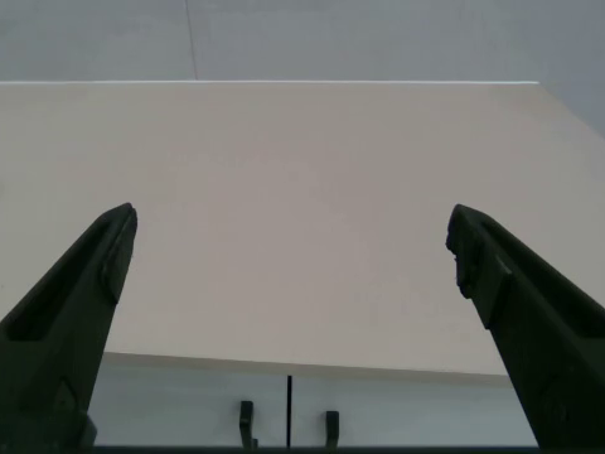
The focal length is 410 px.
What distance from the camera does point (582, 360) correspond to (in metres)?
0.07

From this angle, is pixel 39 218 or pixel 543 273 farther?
pixel 39 218

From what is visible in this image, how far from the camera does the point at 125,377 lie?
37.3 cm

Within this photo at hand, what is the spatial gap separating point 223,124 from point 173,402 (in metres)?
0.38

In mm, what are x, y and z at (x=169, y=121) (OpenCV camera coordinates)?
(-197, -156, 593)

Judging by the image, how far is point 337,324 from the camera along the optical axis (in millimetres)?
355

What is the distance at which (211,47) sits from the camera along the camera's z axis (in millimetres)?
747

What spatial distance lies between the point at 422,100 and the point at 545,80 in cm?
30.7

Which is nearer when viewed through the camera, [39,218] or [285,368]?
[285,368]

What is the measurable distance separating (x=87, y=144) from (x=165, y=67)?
0.30 meters

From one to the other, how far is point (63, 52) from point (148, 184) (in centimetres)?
47.3

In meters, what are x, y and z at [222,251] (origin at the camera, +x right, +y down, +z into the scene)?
(-0.081, 0.025, 0.410)

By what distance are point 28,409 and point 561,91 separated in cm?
96.4

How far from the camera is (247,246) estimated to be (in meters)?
0.42

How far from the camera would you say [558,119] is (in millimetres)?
629

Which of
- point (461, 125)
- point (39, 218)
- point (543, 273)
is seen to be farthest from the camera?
point (461, 125)

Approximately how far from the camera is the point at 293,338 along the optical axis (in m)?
0.34

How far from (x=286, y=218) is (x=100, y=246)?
0.35 meters

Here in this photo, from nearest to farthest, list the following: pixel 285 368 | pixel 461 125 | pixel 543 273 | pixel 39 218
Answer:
pixel 543 273, pixel 285 368, pixel 39 218, pixel 461 125

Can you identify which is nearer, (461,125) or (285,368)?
(285,368)

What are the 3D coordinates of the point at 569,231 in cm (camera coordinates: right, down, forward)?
(27.4, 0.5, 45.0)

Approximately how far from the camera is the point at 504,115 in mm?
629

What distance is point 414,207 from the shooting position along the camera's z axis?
470 millimetres
